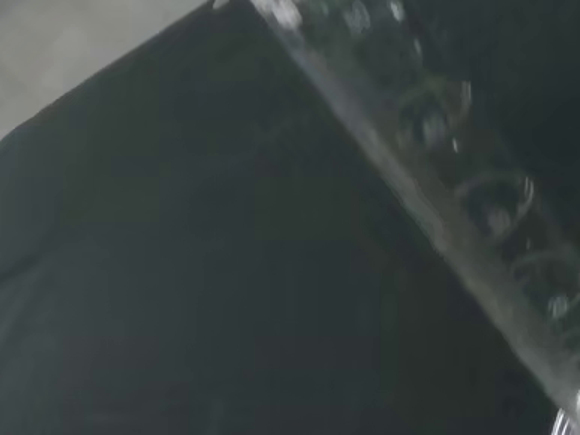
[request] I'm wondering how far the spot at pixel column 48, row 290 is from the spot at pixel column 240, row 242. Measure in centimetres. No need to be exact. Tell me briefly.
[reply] About 19 cm apart.
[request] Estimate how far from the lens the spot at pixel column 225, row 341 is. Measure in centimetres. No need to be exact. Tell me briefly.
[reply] Roughly 45 cm from the viewpoint.
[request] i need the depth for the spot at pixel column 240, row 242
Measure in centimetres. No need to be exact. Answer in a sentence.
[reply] It's 51 cm away.
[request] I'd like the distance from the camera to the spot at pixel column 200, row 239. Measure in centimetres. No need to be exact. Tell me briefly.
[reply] Somewhere near 54 cm.
